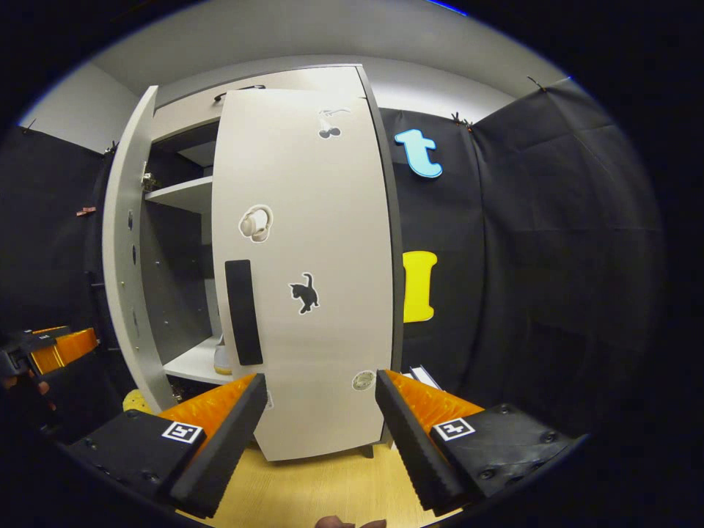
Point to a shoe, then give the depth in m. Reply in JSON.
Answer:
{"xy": [222, 360], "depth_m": 0.393}

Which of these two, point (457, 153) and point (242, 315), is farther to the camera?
point (457, 153)

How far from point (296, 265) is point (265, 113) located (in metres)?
0.299

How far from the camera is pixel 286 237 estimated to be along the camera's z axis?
0.309 meters

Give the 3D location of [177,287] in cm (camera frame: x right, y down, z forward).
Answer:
(-43.5, 6.5, 46.7)

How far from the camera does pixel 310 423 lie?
32.5cm

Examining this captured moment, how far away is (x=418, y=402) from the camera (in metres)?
0.095

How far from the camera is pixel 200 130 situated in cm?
35.1

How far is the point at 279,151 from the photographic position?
0.999 feet

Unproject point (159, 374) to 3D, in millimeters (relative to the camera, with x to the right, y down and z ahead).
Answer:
(-400, 272, 321)

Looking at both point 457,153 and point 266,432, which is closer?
point 266,432

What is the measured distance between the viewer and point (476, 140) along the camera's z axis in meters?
0.988

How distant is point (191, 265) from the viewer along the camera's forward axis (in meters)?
0.550

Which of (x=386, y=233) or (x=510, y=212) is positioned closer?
(x=386, y=233)

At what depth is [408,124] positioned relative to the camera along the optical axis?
3.169 feet

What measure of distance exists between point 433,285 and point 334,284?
0.762 meters

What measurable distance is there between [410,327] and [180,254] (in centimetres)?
92.6

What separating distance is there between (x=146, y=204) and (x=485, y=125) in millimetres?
1444
